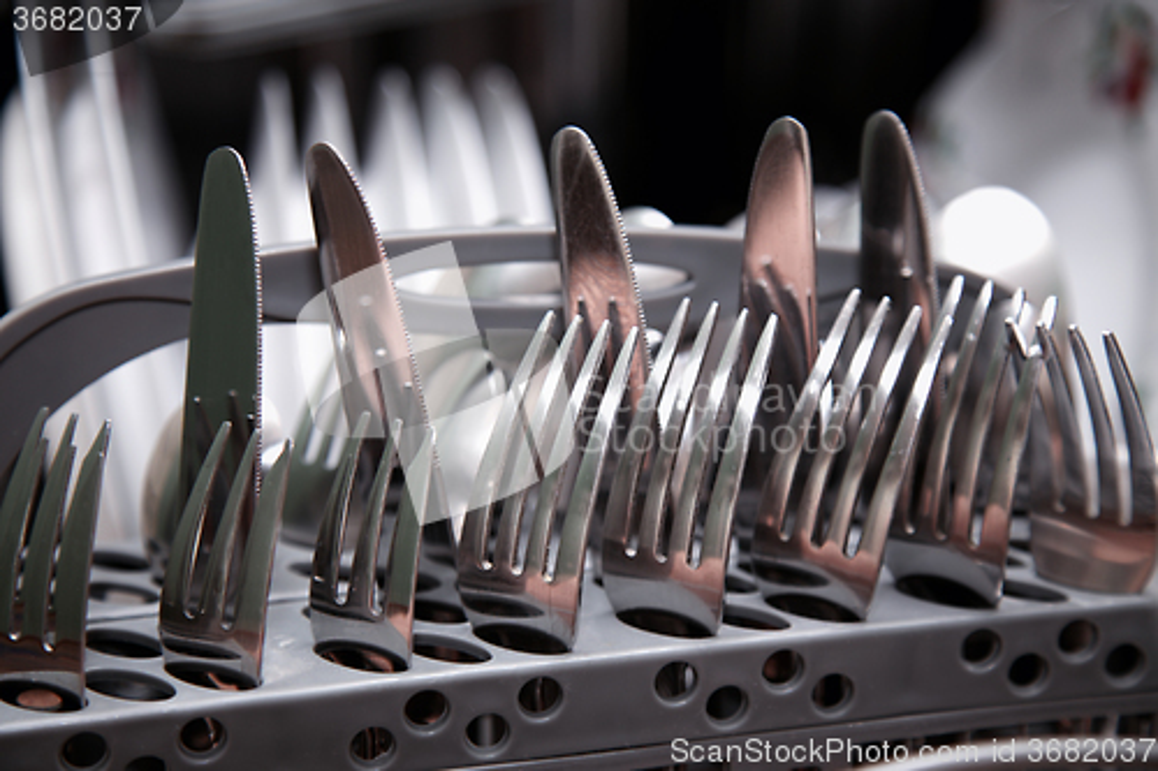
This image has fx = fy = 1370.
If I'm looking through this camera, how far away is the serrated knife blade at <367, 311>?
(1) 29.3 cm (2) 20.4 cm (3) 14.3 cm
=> (1)
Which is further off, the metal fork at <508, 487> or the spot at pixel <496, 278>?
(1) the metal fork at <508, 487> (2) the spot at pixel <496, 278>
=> (2)
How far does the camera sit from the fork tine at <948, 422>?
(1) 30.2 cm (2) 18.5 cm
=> (1)
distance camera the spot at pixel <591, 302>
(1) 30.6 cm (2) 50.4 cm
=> (1)
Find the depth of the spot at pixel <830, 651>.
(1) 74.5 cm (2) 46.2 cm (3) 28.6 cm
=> (3)
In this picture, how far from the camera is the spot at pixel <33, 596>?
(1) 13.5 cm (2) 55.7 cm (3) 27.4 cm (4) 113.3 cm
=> (3)
